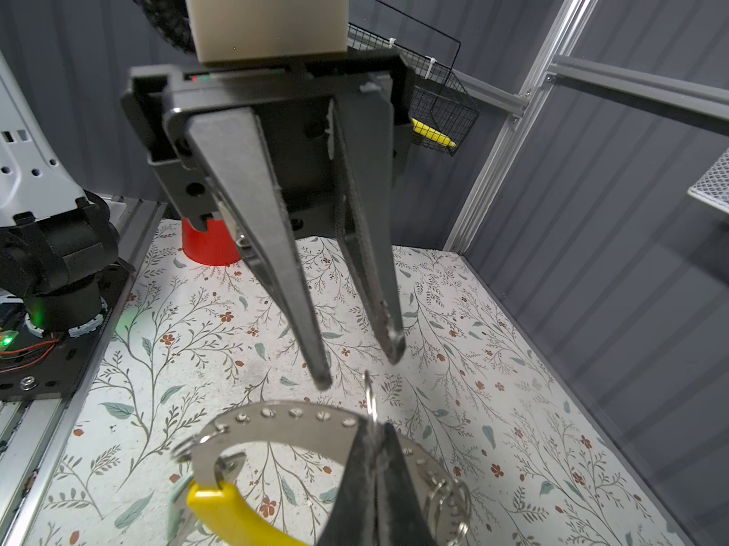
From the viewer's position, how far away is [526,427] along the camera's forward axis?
469 millimetres

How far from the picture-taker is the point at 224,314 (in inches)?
18.60

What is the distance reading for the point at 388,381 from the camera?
0.463 meters

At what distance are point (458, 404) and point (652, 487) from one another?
33.3cm

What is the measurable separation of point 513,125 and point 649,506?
711 mm

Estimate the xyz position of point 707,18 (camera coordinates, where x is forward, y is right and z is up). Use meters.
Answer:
(0.430, 0.515, 0.356)

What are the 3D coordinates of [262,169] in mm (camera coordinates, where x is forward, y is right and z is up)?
(93, -30, 29)

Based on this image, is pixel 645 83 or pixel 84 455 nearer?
pixel 84 455

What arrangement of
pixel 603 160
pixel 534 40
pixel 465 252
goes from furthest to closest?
pixel 465 252
pixel 534 40
pixel 603 160

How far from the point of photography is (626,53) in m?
0.528

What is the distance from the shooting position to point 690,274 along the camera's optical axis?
43.7cm

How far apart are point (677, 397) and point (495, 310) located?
1.032ft

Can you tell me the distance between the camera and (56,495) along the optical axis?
27.7 cm

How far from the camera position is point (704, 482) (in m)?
0.415

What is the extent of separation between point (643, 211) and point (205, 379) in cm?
70.8

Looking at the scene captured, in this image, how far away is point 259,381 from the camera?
407mm

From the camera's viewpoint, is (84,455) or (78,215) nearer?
(84,455)
